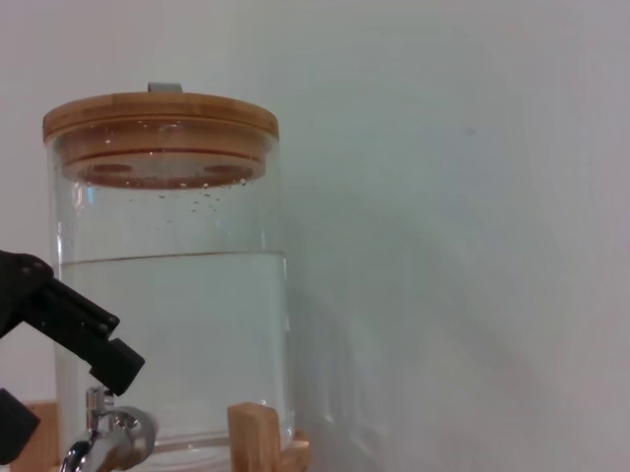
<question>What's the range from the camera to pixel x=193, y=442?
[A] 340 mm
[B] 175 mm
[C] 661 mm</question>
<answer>A</answer>
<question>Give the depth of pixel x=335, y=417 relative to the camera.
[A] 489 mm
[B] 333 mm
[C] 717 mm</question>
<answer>A</answer>
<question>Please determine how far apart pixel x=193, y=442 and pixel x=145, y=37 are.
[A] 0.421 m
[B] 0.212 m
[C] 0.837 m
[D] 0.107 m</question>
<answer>A</answer>
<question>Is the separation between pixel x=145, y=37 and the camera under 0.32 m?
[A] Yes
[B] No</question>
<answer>B</answer>
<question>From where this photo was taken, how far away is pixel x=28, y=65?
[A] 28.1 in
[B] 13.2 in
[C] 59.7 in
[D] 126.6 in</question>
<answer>A</answer>
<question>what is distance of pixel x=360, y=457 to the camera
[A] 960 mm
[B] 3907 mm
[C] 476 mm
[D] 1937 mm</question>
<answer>C</answer>
